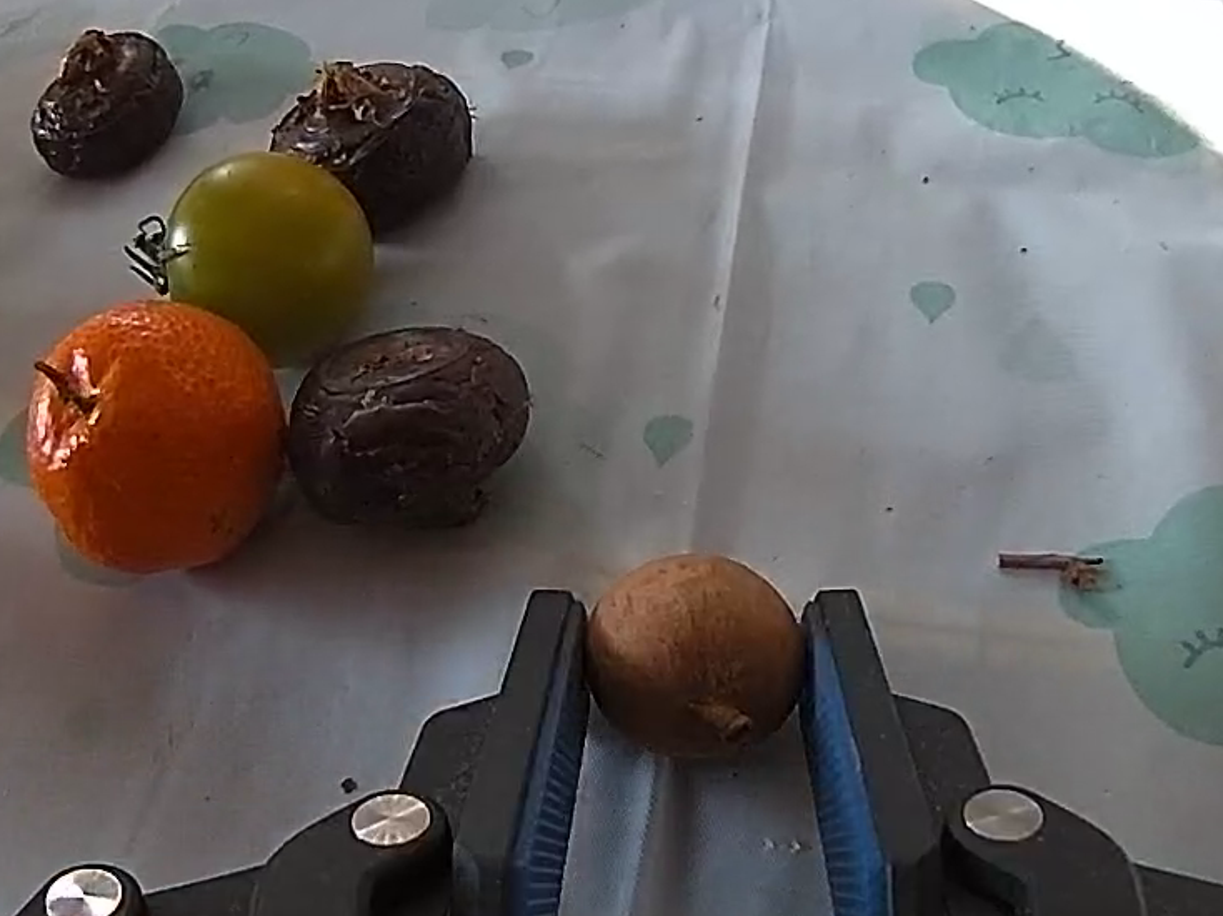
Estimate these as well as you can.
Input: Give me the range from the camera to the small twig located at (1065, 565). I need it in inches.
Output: 5 inches.
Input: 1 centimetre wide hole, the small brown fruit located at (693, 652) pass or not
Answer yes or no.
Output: No.
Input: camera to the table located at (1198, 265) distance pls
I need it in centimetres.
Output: 17 centimetres.
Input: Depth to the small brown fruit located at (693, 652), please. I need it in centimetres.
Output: 11 centimetres.
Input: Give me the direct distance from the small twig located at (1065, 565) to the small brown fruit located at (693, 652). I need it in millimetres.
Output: 58 millimetres.
